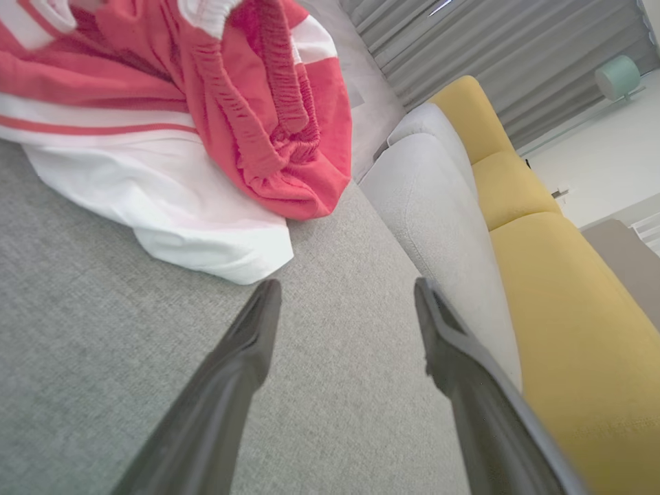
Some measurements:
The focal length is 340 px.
Depth estimate for pixel column 643, row 214, please. Round it.
Answer:
157 cm
depth of pixel column 653, row 35
Round it.
Answer:
256 cm
Which one is less deep in the scene, pixel column 86, row 168 or pixel column 657, row 397?
Answer:
pixel column 86, row 168
Please identify which of pixel column 462, row 267 and pixel column 503, row 307 is nearest the camera.
Answer:
pixel column 462, row 267
How far into the scene is pixel column 53, row 381, counting from the camera? Round it.
Answer:
11 cm
